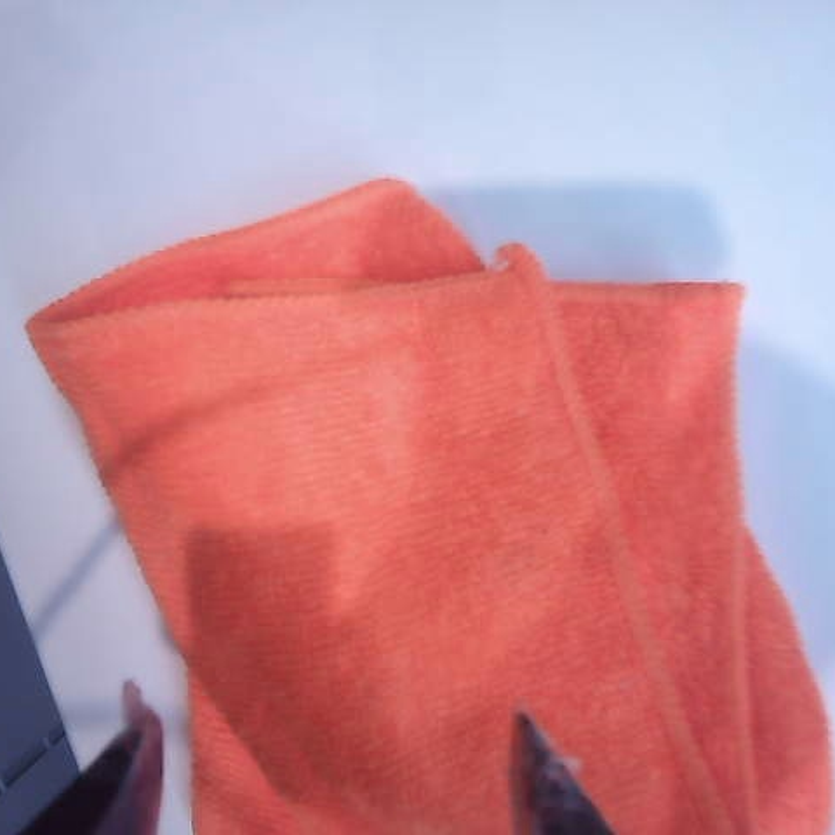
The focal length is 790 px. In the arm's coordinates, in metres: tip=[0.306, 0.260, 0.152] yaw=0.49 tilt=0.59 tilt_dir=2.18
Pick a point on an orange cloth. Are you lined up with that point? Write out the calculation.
Orange cloth: pixel (413, 521)
Going straight down, the gripper lands at: (395, 601)
Gap right in the picture ≈ 0.003 m
Gap up in the picture ≈ 0.016 m
Picture right, in the arm's axes = (cos(yaw), sin(yaw)) = (cos(0.49), sin(0.49)) = (0.882, 0.471)
Picture up, in the arm's axes = (-sin(yaw), cos(yaw)) = (-0.471, 0.882)
Move = gap right · picture right + gap up · picture up = 0.003 · (0.882, 0.471) + 0.016 · (-0.471, 0.882) = (-0.005, 0.016) m
Target = tip + move = (0.306, 0.260) + (-0.005, 0.016) = (0.301, 0.276) m
Distance to move = √((-0.005)² + 0.016²) = 0.017 m
Lined up (within 0.02 m)? 0.017 < 0.02, so yes
